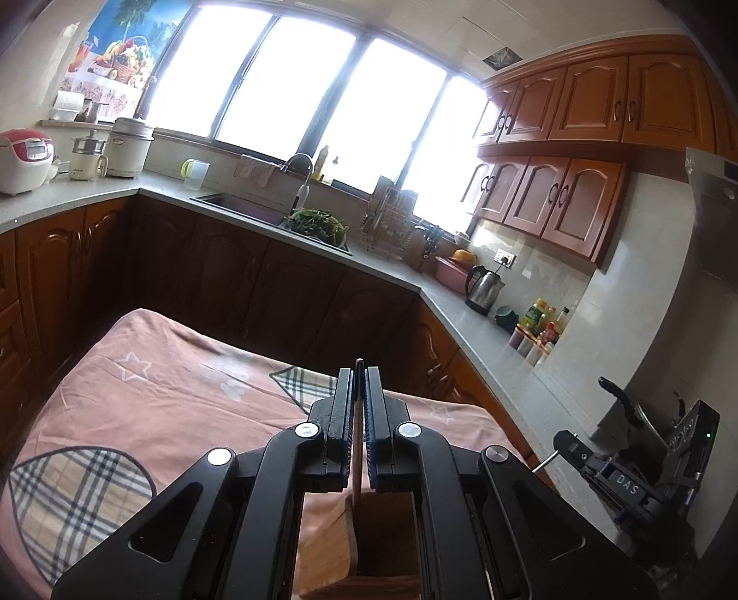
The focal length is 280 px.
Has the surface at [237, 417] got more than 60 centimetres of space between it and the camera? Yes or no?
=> No.
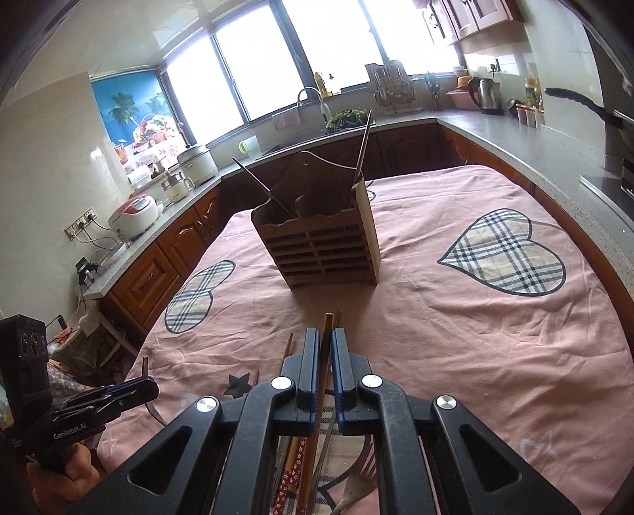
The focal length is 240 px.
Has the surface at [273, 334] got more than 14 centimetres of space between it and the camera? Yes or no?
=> Yes.
